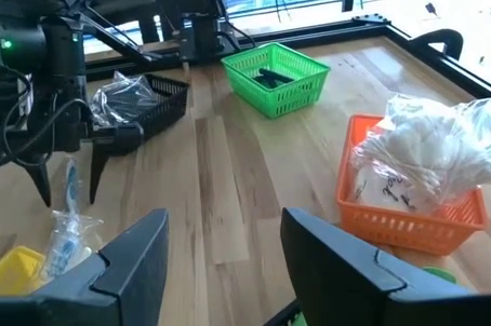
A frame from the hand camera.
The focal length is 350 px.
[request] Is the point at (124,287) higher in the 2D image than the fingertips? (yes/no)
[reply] No
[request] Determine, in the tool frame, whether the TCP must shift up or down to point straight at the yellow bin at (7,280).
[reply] Down
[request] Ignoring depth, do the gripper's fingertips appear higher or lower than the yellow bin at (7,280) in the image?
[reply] Higher
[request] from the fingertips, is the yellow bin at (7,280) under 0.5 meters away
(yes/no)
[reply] Yes
